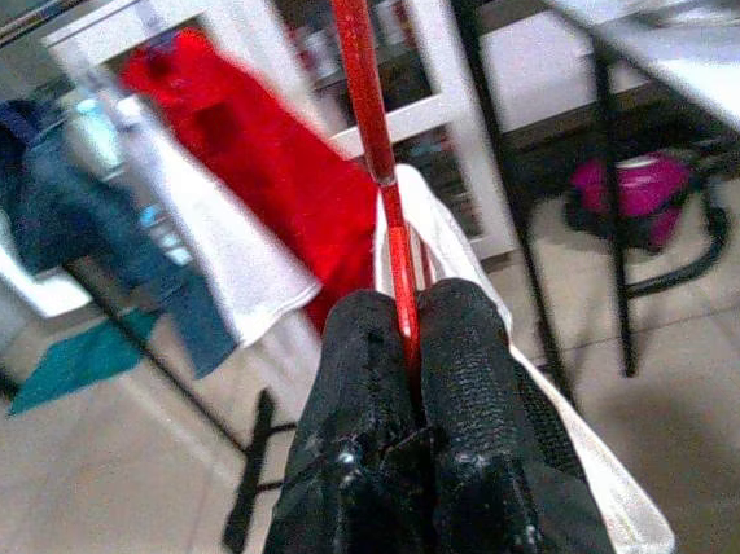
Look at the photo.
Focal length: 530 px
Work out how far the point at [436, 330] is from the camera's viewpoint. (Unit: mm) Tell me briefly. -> The distance from the camera to the point at [436, 330] is 78 millimetres.
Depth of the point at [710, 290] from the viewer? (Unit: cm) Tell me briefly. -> Along the camera's viewing axis, the point at [710, 290] is 103.0 centimetres out.
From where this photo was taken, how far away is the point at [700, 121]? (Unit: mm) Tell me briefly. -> The point at [700, 121] lies at roughly 310 millimetres from the camera.
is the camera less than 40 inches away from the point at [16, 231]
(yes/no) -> Yes
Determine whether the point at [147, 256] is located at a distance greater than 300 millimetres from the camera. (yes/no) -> Yes
